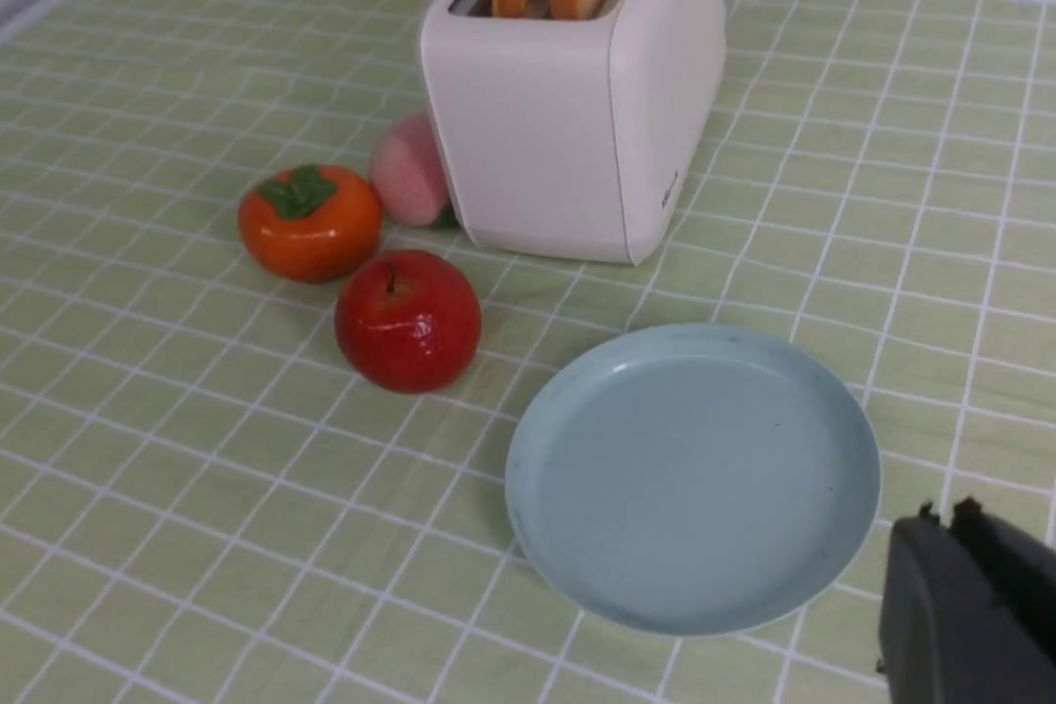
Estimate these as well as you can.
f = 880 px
**Any idea how wide the plate at (694, 480) is? Tell me briefly.**
19 centimeters wide.

**The plate at (694, 480) — depth? Tell me briefly.**
Roughly 46 centimeters from the viewpoint.

